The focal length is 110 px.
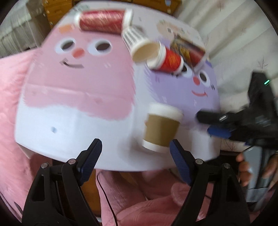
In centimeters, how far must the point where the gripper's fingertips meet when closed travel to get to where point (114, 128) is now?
12.8

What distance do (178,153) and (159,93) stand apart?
224mm

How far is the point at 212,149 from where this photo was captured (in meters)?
0.33

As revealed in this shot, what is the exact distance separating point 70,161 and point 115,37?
37.0 centimetres

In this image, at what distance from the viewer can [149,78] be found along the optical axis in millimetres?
297

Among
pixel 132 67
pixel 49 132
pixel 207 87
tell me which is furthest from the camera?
pixel 207 87

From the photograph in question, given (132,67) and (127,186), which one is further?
(127,186)

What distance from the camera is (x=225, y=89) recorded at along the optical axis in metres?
0.38

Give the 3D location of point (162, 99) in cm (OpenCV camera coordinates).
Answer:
(7.2, -3.3, 29.6)

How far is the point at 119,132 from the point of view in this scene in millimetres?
248

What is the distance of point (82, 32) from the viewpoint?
0.27 meters

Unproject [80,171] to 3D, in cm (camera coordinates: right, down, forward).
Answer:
(-4.6, 4.8, 6.7)

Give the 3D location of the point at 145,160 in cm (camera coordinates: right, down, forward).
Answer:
(2.2, 12.7, 25.2)

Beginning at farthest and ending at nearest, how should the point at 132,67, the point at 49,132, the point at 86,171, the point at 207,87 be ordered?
1. the point at 207,87
2. the point at 132,67
3. the point at 49,132
4. the point at 86,171

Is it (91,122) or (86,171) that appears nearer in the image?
(86,171)

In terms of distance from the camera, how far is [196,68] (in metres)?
0.32

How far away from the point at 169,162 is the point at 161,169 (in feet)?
0.10

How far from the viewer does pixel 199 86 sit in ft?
1.17

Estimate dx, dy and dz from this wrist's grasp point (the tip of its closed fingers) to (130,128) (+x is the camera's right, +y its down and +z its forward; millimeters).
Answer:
(-15, 7, 127)

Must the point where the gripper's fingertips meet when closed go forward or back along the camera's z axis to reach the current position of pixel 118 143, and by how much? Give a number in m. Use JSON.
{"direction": "forward", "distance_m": 0.113}

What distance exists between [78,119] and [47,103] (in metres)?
0.11

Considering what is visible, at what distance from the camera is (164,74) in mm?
315

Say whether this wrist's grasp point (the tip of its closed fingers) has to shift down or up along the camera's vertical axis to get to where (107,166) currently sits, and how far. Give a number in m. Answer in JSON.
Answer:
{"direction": "down", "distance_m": 0.098}

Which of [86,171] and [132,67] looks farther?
[132,67]

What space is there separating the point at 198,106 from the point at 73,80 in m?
0.40

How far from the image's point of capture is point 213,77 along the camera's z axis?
1.340 ft

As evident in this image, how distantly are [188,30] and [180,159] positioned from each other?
2.307 feet
